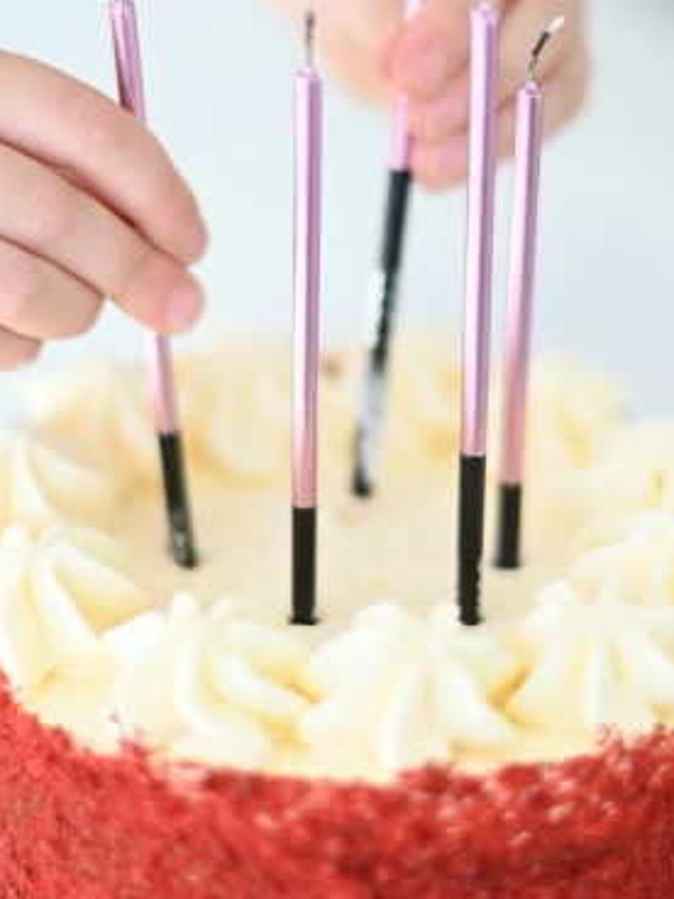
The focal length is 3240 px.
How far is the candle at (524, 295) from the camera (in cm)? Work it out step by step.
Opposite edges: (541, 30), (500, 570)
Real size ≈ 9.3 cm
Size in the image = √((541 − 500)² + (570 − 30)²) = 542 px
Distance = focal length × real size ÷ size in the image = 3240 × 9.3 ÷ 542 = 55.6 cm
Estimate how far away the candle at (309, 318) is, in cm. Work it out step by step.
Opposite edges: (309, 11), (305, 625)
Real size ≈ 10.0 cm
Size in the image = √((309 − 305)² + (625 − 11)²) = 614 px
Distance = focal length × real size ÷ size in the image = 3240 × 10.0 ÷ 614 = 52.8 cm
